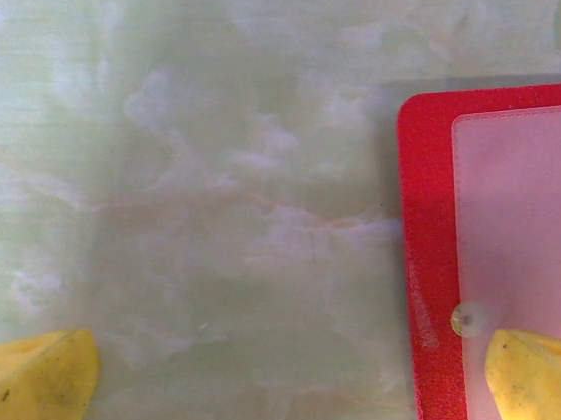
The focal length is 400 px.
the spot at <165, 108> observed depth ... 9.7 centimeters.
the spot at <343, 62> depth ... 9.8 centimeters.
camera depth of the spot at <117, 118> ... 9.6 centimeters.
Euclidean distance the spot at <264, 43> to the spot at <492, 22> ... 5.9 centimeters.
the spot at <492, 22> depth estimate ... 10.0 centimeters.
